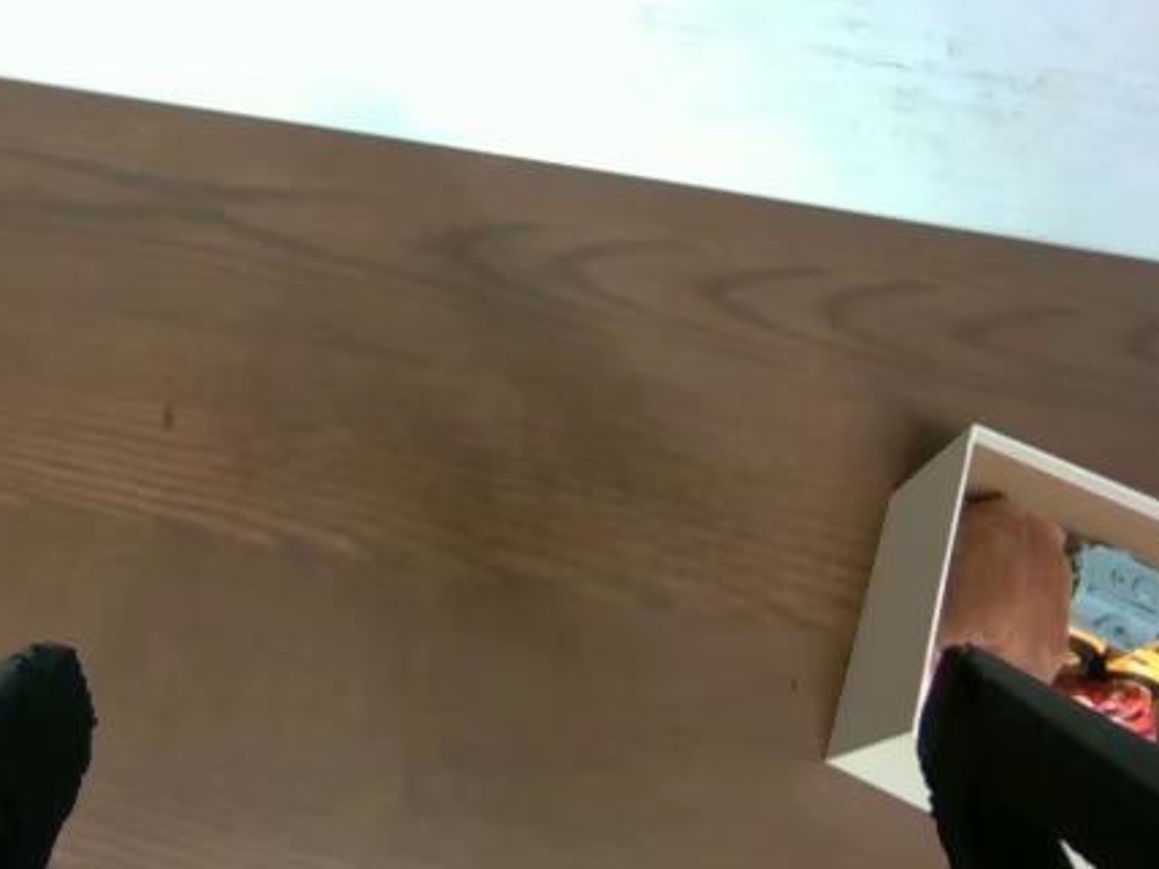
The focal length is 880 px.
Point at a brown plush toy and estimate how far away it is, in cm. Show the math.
Location: (1011, 580)
Edges: (947, 580), (1071, 595)
Span in the image = √((1071 − 947)² + (595 − 580)²) = 125 px
Real span ≈ 6.7 cm
Distance from the camera = focal length × real span ÷ span in the image = 880 × 6.7 ÷ 125 = 47.2 cm
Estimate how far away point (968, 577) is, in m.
0.478
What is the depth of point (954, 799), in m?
0.087
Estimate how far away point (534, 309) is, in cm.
64.4
